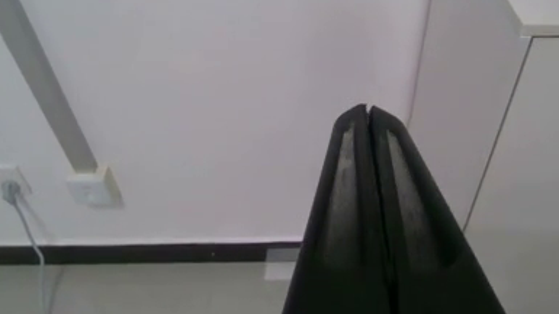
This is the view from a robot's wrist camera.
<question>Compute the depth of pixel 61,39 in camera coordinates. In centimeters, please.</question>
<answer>73.9 cm</answer>
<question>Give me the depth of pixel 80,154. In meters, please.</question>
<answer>0.884 m</answer>
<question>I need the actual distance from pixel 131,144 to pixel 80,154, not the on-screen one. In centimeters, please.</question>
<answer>9.2 cm</answer>
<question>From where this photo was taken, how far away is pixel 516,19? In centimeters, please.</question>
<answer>36.5 cm</answer>
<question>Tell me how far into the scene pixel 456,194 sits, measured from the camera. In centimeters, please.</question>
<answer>54.9 cm</answer>
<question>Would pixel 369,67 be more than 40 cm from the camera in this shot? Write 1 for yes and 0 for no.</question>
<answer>1</answer>
